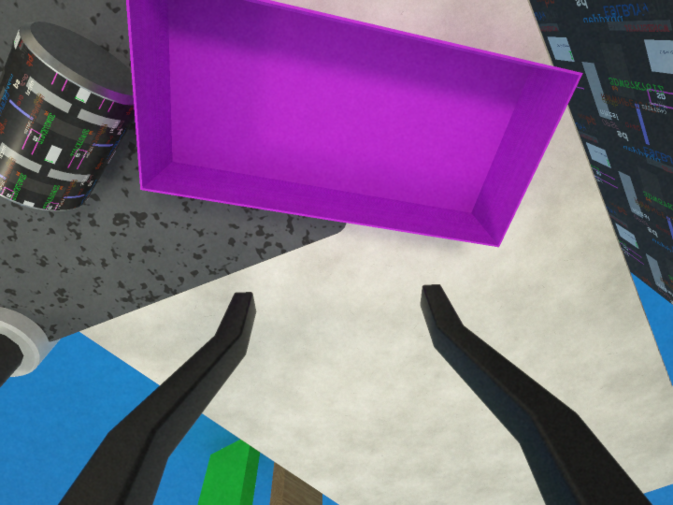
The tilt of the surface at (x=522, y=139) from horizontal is 90°.
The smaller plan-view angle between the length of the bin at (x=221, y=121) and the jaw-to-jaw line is 13°.
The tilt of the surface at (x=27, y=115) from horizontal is 5°.
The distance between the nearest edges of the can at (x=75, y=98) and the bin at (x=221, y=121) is 0.7 centimetres.
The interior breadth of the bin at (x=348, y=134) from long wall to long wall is 12.8 centimetres.
